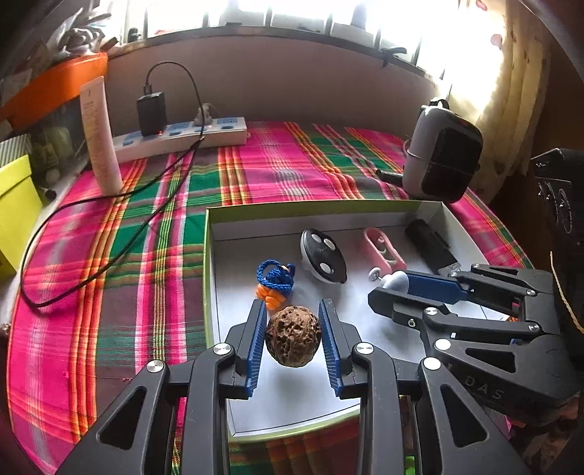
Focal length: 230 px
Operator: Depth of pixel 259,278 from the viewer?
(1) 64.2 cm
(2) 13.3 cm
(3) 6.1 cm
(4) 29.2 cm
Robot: (2) 13.3 cm
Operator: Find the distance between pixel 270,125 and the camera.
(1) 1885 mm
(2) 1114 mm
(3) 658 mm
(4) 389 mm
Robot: (4) 389 mm
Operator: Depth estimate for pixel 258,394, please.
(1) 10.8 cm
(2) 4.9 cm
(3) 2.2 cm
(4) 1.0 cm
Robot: (1) 10.8 cm
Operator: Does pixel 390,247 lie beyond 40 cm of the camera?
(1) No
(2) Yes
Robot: (1) No
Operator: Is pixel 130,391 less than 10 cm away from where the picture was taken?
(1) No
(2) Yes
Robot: (2) Yes
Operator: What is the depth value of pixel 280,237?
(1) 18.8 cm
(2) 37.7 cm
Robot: (1) 18.8 cm
